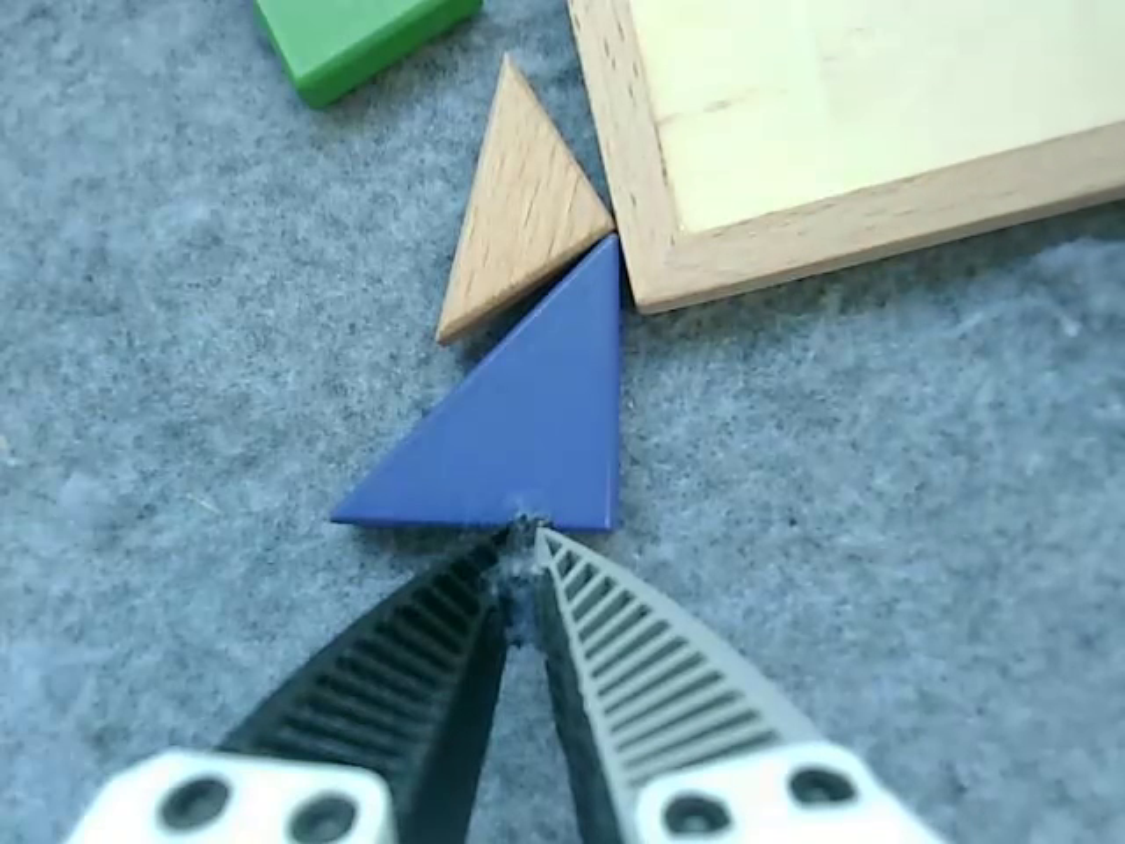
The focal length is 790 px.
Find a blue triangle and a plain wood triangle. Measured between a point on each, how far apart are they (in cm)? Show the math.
Blue triangle: at (517, 443), depth: about 12.2 cm
Plain wood triangle: at (537, 215), depth: about 12.5 cm
Offset in the image plane: about 3.6 cm
Depth offset = 12.5 - 12.2 = 0.3 cm
Distance = sqrt(offset in the image plane^2 + depth offset^2) = sqrt(3.6^2 + 0.3^2) = 3.6 cm
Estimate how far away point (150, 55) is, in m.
0.146
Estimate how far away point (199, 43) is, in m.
0.144
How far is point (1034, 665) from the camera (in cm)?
11.9
